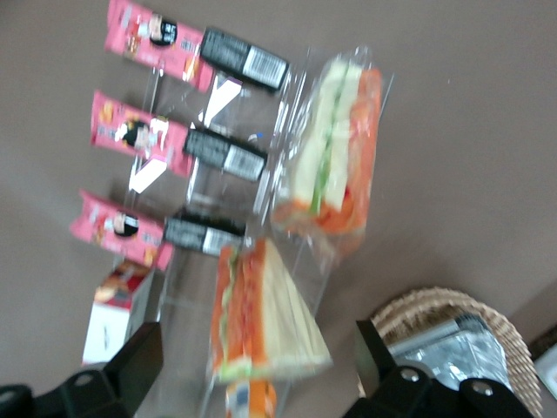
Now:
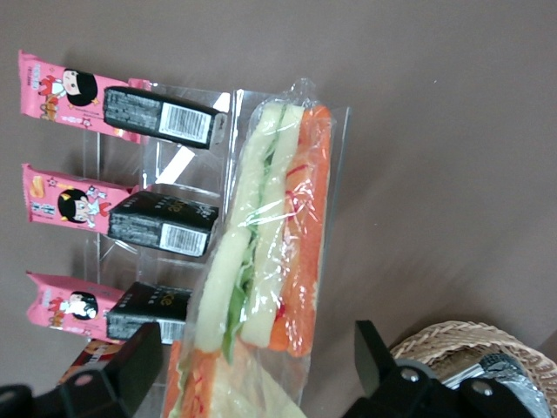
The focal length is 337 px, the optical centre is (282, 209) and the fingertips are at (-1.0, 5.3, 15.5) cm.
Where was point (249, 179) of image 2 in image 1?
[324, 108]
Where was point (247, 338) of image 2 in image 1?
[327, 201]
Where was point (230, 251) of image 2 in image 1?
[314, 147]
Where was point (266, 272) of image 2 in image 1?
[340, 166]
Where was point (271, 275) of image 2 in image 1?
[343, 169]
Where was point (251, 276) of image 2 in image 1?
[329, 168]
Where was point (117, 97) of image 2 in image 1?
[214, 37]
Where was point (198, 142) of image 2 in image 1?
[271, 86]
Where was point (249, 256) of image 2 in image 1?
[327, 155]
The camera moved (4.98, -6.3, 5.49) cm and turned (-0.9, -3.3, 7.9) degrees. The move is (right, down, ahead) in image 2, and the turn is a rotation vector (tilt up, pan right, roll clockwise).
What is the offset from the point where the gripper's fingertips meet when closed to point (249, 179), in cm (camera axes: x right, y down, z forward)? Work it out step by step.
In image 1: (324, 108)
Lens distortion: small
Corrected for the turn = (324, 108) rotated by (0.9, 3.3, -7.9) degrees = (329, 95)
Shift in y = 95 - 179 = -84 px
Pixels from centre = 95 - 209 = -114 px
Depth = (focal length * move down - pixels from centre * move ahead) / shift = (337 * (-6.3) - (-114) * 5.49) / (-84) = (-2123.1 - (-625.86)) / (-84) = -1497.24 / (-84) = 17.8 cm
Right of the camera = (x - centre x) * depth / focal length = (249 - 282) * 17.8 / 337 = -1.7 cm
Down from the camera = (y - centre y) * depth / focal length = (179 - 209) * 17.8 / 337 = -1.6 cm
Offset = (right, down, depth) - fingertips = (-1.7, -1.6, 17.8) - (-1.0, 5.3, 15.5) = (-0.7, -6.9, 2.3) cm
Between the fingers? no
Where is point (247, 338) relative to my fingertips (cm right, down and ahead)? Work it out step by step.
In image 1: (327, 201)
Lens distortion: small
Corrected for the turn = (327, 201) rotated by (0.9, 3.3, -7.9) degrees = (345, 188)
Shift in y = 188 - 338 = -150 px
Pixels from centre = 188 - 209 = -21 px
Depth = (focal length * move down - pixels from centre * move ahead) / shift = (337 * (-6.3) - (-21) * 5.49) / (-150) = (-2123.1 - (-115.29)) / (-150) = -2007.81 / (-150) = 13.4 cm
Right of the camera = (x - centre x) * depth / focal length = (247 - 282) * 13.4 / 337 = -1.4 cm
Down from the camera = (y - centre y) * depth / focal length = (338 - 209) * 13.4 / 337 = 5.1 cm
Offset = (right, down, depth) - fingertips = (-1.4, 5.1, 13.4) - (-1.0, 5.3, 15.5) = (-0.4, -0.2, -2.1) cm
Between the fingers? yes
